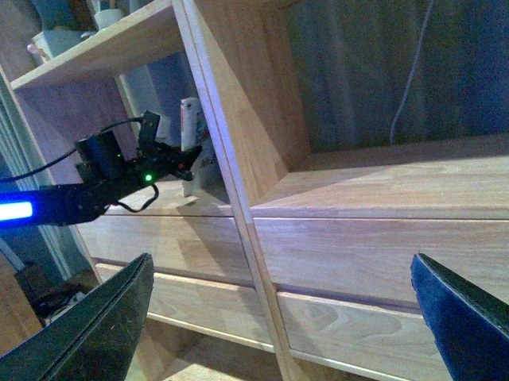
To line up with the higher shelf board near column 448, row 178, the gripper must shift right.
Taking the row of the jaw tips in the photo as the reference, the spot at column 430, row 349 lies below it.
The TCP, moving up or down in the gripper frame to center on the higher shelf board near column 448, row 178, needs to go 5 in down.
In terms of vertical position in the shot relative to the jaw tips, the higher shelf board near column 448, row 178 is further up.
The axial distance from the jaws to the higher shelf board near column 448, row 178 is 12 in.
